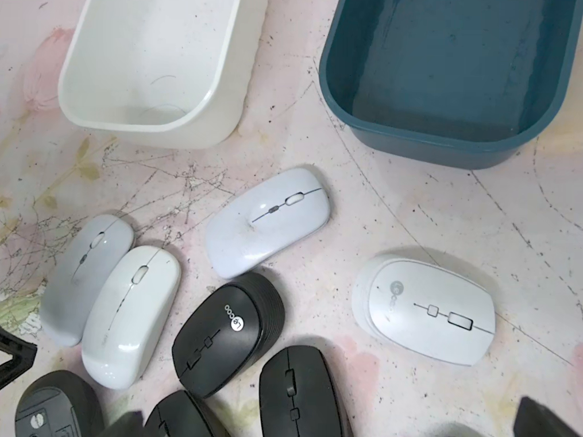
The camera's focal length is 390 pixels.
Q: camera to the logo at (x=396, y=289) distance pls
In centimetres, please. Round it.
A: It's about 26 centimetres away.
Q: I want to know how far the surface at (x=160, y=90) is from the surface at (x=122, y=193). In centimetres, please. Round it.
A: Straight line: 10 centimetres.
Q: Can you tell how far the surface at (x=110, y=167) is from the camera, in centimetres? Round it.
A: I'd say 41 centimetres.
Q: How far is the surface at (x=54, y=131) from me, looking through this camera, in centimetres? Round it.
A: Its depth is about 45 centimetres.
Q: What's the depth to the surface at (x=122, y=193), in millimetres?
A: Around 397 millimetres.
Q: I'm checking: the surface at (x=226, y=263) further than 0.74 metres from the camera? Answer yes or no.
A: no
